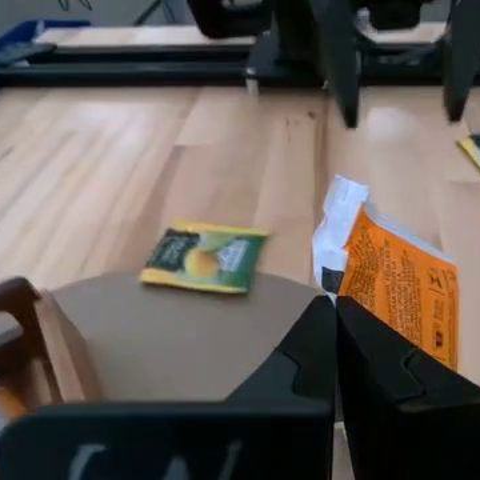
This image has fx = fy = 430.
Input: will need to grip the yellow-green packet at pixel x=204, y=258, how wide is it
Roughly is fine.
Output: 7 centimeters
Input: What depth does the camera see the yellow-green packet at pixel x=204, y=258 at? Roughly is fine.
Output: 30 centimeters
